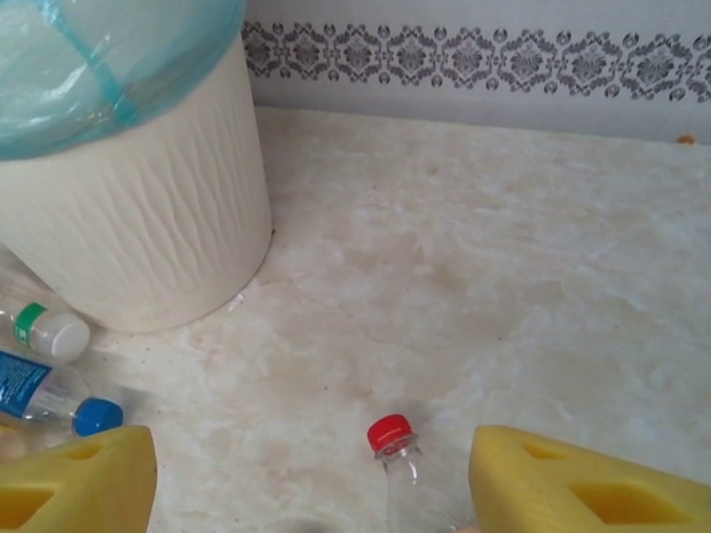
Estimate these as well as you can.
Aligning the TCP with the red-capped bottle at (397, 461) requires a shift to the right.
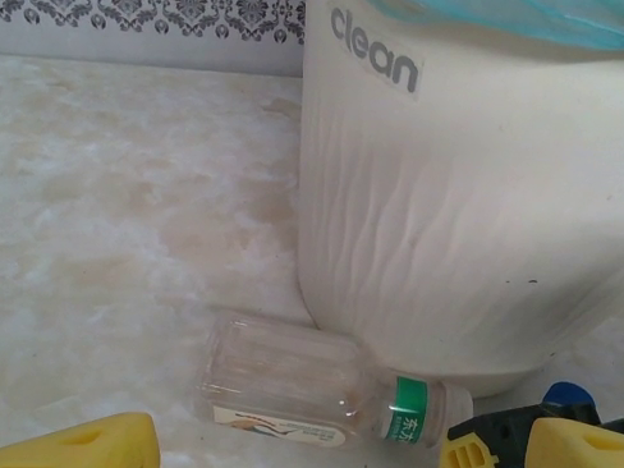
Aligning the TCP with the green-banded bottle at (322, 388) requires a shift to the left.
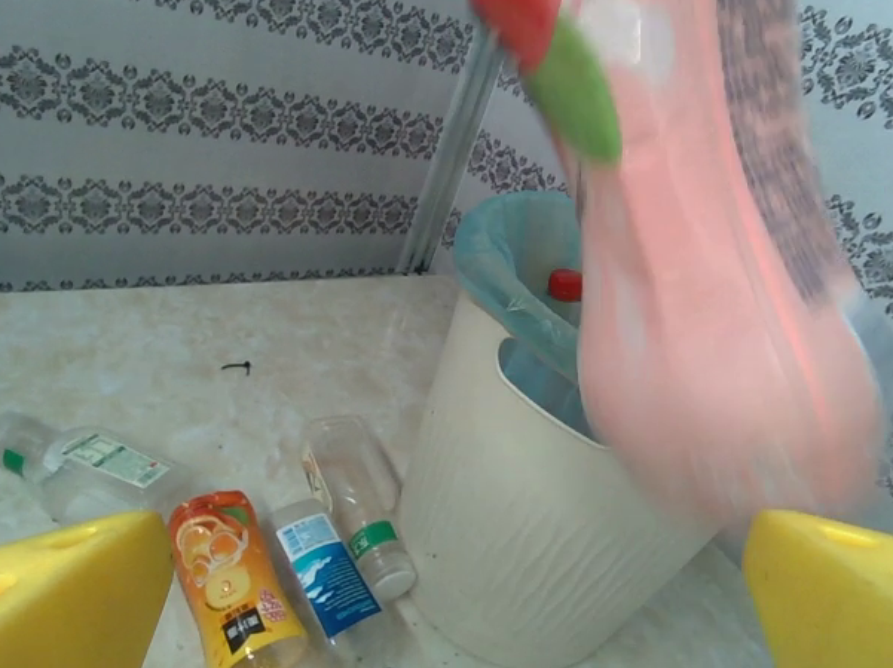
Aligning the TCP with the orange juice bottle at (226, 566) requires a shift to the left.
